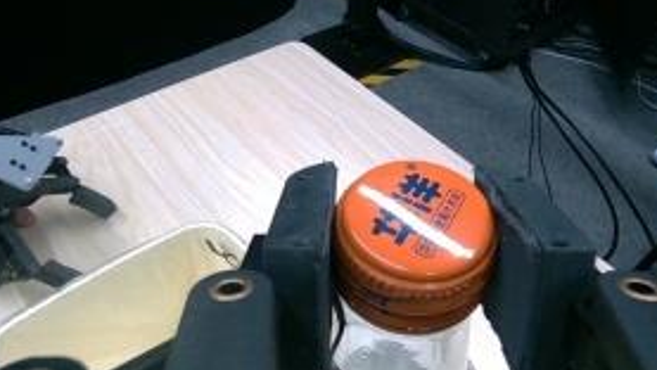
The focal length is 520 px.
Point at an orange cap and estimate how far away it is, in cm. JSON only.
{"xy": [413, 214], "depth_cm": 8.7}
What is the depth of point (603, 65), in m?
2.01
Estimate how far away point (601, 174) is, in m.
1.57
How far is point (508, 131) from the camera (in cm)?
166.9
